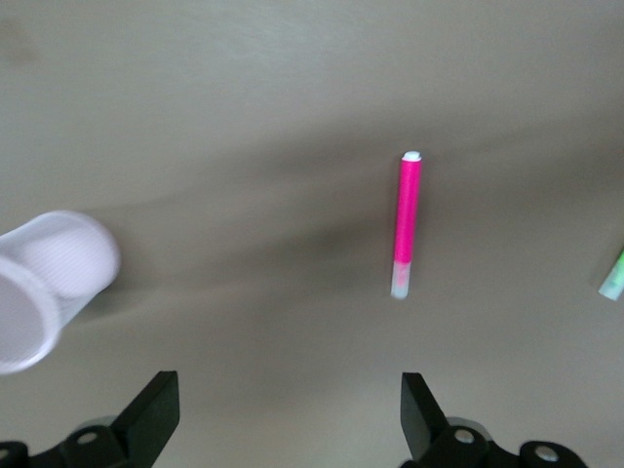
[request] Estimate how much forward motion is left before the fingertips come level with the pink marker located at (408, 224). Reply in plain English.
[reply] The along-axis distance from the fingertips to the pink marker located at (408, 224) works out to 165mm.
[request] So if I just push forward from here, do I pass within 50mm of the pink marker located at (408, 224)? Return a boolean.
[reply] False
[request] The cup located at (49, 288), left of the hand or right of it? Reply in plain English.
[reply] Aligning the TCP with the cup located at (49, 288) requires a shift to the left.
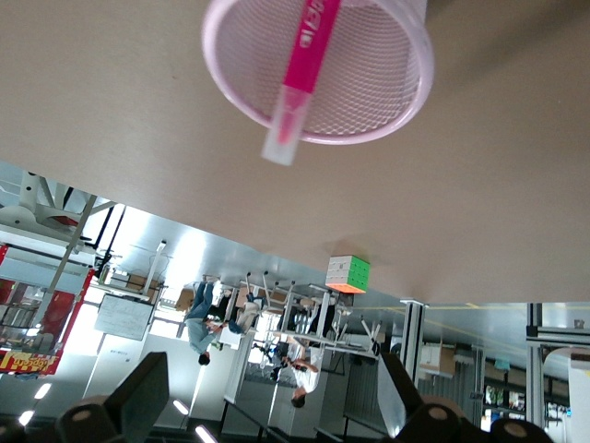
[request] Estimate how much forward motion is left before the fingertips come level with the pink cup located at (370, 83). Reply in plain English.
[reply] The along-axis distance from the fingertips to the pink cup located at (370, 83) works out to 19mm.
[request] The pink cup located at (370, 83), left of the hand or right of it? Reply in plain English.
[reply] Aligning the TCP with the pink cup located at (370, 83) requires a shift to the right.
